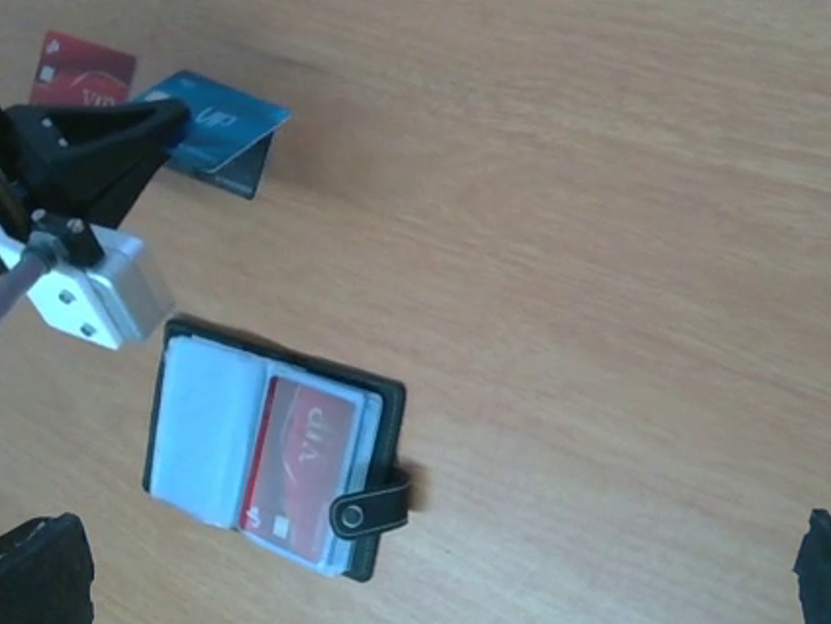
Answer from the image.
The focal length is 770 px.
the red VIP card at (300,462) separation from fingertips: 315 millimetres
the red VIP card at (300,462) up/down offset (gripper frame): down by 183 millimetres
